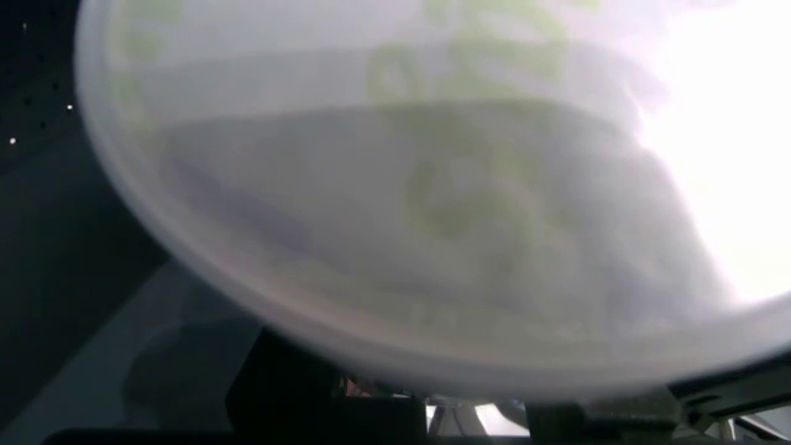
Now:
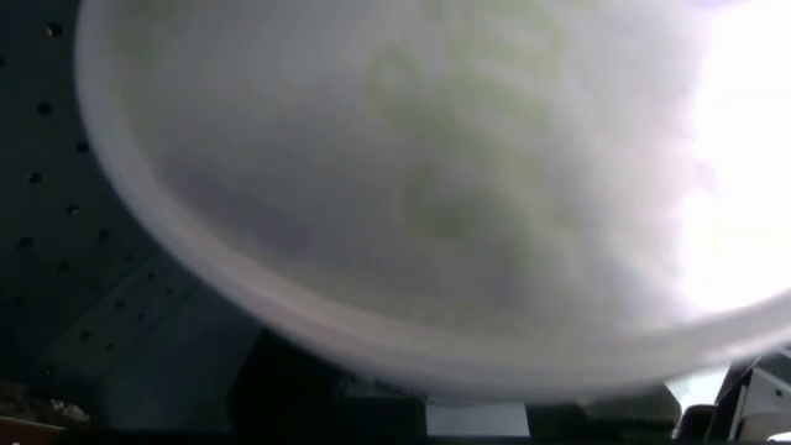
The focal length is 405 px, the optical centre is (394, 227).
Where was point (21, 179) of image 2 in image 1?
out of view
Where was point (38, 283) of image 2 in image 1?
out of view
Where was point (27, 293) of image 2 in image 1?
out of view
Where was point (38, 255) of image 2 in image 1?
out of view
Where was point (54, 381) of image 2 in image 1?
out of view
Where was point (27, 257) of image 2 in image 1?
out of view
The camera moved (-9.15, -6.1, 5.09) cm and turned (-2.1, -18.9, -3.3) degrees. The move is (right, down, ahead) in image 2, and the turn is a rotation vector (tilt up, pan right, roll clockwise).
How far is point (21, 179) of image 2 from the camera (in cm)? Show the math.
Same point in image 1: out of view, so can't triangulate
Depth ≈ 18.9 cm
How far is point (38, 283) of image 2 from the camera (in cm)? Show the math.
Same point in image 1: out of view, so can't triangulate
Depth ≈ 21.5 cm
